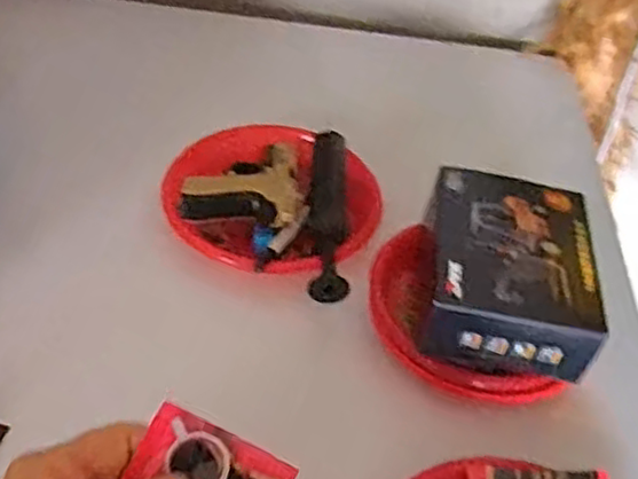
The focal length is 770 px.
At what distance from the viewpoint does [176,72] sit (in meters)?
0.814

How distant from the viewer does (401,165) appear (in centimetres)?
66.3

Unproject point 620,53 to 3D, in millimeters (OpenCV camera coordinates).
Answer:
(298, -184, 771)

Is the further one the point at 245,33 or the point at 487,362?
the point at 245,33

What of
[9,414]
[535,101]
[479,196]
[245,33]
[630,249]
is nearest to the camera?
[9,414]

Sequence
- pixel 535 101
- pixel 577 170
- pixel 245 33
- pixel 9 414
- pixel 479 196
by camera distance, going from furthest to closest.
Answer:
pixel 245 33 > pixel 535 101 > pixel 577 170 > pixel 479 196 > pixel 9 414

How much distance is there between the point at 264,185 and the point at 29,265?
19.0 centimetres

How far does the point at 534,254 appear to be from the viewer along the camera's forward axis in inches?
18.85

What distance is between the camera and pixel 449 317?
0.453 m

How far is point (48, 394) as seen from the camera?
1.587ft

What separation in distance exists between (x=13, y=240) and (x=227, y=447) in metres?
0.342

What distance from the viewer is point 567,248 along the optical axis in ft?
1.596

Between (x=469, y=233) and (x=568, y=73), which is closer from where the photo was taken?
(x=469, y=233)

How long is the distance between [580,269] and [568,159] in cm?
23.6

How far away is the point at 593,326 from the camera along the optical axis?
0.452 m

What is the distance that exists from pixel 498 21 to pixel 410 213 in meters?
0.339

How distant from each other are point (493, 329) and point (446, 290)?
3.6 cm

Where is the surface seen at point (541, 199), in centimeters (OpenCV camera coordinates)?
(14.8, -2.6, 51.7)

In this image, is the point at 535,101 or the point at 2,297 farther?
the point at 535,101

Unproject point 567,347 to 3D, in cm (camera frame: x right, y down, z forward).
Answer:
(14.6, 6.3, 45.6)

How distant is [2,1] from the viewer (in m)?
0.803

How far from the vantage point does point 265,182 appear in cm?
55.9

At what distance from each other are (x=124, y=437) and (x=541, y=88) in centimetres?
58.4
